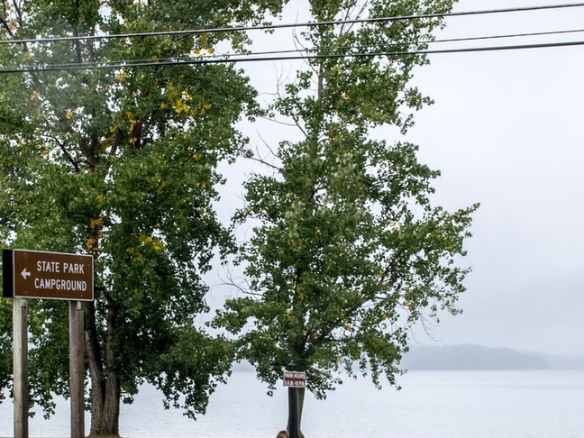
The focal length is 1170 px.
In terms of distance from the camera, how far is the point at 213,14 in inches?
1316

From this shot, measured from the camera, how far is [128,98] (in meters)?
32.7

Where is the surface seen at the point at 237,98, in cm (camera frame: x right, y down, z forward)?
(-159, -348, 3425)

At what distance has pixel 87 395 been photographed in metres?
40.9

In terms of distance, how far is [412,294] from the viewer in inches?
1331

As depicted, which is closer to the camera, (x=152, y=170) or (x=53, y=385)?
(x=152, y=170)

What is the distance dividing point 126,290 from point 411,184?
8994 millimetres

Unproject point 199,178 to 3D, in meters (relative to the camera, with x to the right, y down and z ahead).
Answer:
(-2.58, -1.11, 32.67)

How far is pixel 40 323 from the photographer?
1362 inches

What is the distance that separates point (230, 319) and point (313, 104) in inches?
273

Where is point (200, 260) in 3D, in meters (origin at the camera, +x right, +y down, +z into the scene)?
(-2.83, 1.27, 36.20)

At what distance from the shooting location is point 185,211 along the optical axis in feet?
114

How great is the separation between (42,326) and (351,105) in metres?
11.4

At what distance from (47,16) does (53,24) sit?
285 millimetres

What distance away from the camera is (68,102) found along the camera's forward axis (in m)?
32.0

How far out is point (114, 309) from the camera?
35.3 m

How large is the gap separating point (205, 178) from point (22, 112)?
545 centimetres

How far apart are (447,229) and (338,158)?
149 inches

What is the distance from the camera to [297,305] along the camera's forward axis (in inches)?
1285
